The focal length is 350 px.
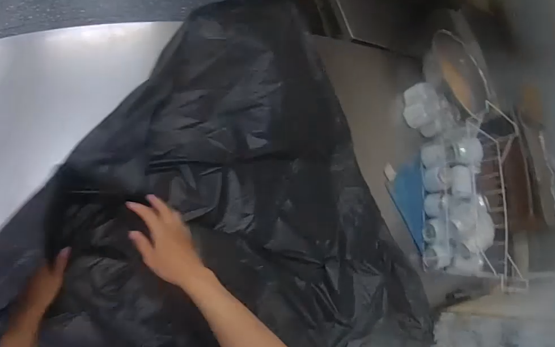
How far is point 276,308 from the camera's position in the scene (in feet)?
2.251

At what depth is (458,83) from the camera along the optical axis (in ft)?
4.254

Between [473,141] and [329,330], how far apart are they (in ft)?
2.095

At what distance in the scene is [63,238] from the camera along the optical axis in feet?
1.729

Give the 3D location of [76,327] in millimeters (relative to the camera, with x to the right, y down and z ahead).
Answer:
(-362, 281, 517)

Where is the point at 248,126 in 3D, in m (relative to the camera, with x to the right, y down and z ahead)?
(-0.057, -0.099, 0.729)

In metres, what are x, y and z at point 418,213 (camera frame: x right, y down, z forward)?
(0.418, 0.094, 0.961)

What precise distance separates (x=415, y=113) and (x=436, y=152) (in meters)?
0.124

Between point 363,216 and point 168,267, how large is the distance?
20.20 inches

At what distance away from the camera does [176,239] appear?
53.1cm

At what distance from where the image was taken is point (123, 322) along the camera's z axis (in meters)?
0.551

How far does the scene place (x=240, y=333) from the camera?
1.375ft

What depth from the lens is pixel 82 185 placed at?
554 millimetres

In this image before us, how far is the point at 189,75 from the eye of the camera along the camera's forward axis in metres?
0.664

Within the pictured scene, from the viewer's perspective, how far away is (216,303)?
0.458 m
